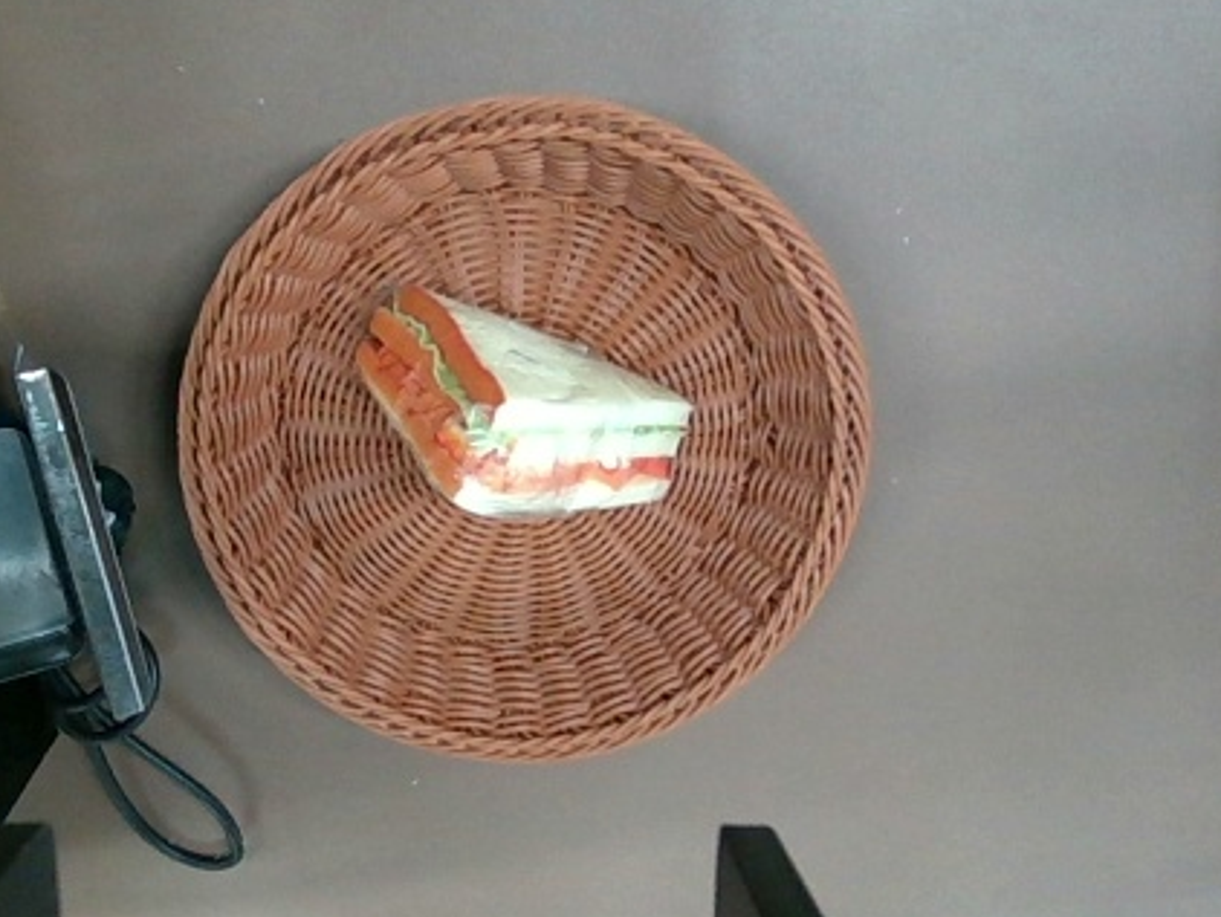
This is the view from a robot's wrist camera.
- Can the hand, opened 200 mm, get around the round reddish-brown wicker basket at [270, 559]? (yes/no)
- No
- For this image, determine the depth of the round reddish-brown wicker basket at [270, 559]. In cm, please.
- ~51.1 cm
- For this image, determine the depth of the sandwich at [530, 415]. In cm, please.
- ~39.7 cm
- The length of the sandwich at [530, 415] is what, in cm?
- ~14.8 cm
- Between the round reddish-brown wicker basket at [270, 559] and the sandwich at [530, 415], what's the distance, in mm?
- ~172 mm
